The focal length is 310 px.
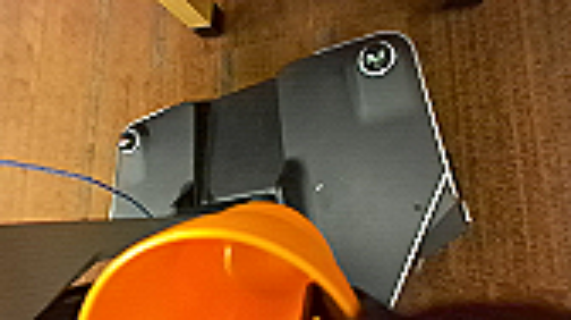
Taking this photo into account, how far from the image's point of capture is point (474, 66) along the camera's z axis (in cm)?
65.3

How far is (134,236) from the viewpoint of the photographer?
0.268m

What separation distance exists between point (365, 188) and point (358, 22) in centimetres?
51.4

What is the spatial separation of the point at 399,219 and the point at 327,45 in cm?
54.0

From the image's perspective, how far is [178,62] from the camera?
101.5cm

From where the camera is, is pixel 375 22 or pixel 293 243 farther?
pixel 375 22

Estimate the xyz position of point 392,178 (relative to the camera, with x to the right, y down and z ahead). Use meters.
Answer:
(0.152, 0.026, 0.434)

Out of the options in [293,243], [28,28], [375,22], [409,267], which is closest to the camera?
[293,243]

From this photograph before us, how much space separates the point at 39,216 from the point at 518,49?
163.0 centimetres

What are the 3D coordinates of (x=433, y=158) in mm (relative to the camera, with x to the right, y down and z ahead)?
(202, -2, 418)

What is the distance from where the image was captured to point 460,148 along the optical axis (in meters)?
0.643

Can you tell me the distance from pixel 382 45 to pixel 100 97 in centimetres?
109.3

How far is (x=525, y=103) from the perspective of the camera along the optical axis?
609 millimetres

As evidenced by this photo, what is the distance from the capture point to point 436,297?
2.062ft

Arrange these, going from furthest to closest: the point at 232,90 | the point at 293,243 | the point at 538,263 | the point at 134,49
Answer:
1. the point at 134,49
2. the point at 232,90
3. the point at 538,263
4. the point at 293,243

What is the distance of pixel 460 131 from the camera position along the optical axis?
2.123ft

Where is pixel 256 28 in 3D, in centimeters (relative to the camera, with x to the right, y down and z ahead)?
(-8.3, -38.5, 90.2)

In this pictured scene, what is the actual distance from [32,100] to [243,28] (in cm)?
108.6

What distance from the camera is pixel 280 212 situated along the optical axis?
0.155 metres

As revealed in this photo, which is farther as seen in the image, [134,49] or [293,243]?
[134,49]

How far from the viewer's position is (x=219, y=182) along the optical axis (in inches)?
22.34

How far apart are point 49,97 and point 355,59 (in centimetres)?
138.0

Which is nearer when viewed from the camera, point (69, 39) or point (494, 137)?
point (494, 137)
